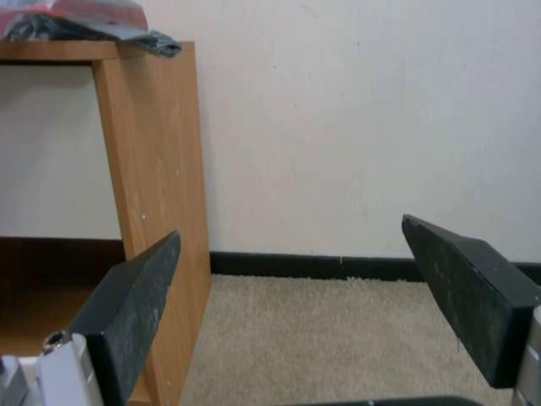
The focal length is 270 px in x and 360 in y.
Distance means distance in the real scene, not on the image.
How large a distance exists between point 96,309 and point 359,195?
732 mm

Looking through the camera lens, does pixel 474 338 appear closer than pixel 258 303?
Yes

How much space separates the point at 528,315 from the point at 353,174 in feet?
2.237

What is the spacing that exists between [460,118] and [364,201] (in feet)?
0.905

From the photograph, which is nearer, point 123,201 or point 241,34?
point 123,201

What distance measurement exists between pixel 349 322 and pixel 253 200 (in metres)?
0.339

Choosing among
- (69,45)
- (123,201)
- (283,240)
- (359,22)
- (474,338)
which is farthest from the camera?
(283,240)

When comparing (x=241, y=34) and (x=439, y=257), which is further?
(x=241, y=34)

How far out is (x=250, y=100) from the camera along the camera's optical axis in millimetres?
667

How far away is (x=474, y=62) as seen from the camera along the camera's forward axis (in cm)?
63.5

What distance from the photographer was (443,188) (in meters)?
0.741

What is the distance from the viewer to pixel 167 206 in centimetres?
44.5

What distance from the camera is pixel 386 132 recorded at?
2.270ft

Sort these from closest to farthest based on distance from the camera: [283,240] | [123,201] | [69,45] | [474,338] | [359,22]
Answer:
1. [474,338]
2. [69,45]
3. [123,201]
4. [359,22]
5. [283,240]

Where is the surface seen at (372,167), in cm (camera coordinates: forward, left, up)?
(72.3, -26.9, 7.3)

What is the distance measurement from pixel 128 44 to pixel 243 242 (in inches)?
21.62

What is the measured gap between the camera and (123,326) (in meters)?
0.082

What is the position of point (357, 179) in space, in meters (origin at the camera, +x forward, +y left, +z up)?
(0.734, -0.232, 0.050)

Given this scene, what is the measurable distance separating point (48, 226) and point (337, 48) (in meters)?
0.594

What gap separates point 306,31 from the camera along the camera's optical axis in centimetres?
61.8

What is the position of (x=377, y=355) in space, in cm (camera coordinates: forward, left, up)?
(61.2, -23.9, -25.3)

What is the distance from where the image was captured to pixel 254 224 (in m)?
0.782

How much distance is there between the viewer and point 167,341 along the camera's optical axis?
45.0cm
